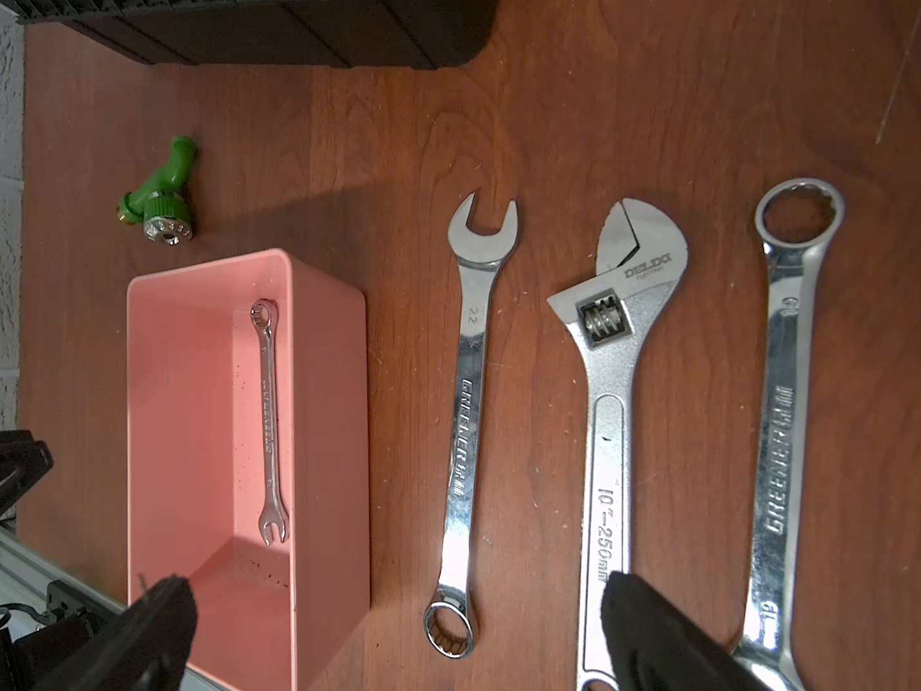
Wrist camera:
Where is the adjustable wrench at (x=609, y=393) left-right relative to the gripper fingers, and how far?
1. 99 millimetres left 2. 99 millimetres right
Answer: 2.
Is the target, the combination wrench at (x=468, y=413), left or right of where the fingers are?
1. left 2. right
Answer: 2.
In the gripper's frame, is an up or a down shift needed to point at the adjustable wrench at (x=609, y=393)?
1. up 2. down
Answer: 2.
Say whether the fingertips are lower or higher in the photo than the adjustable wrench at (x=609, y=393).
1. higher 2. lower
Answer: 2.
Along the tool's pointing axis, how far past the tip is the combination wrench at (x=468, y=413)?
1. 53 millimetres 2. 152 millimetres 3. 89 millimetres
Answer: 2.
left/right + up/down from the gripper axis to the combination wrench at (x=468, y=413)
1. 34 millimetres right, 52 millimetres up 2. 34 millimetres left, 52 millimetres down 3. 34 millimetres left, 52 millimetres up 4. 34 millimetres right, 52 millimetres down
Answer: 4.
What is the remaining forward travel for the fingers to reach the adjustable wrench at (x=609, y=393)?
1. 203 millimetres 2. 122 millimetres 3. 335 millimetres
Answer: 2.
